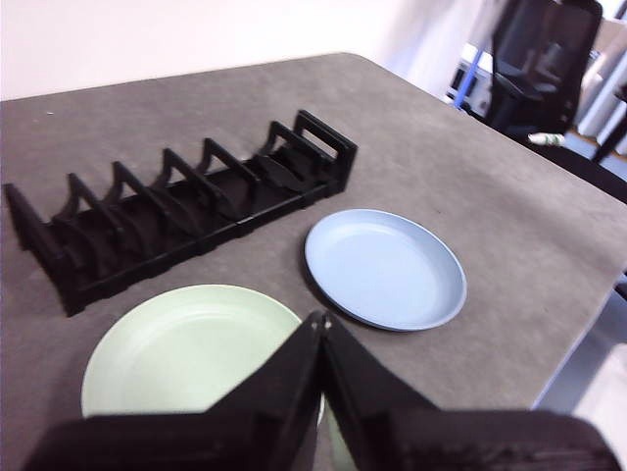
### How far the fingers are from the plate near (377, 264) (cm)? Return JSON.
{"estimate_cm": 43.9}

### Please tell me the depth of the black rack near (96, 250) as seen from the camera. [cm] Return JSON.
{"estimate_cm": 45.5}

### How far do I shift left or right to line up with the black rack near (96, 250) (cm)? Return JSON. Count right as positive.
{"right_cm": -22.8}

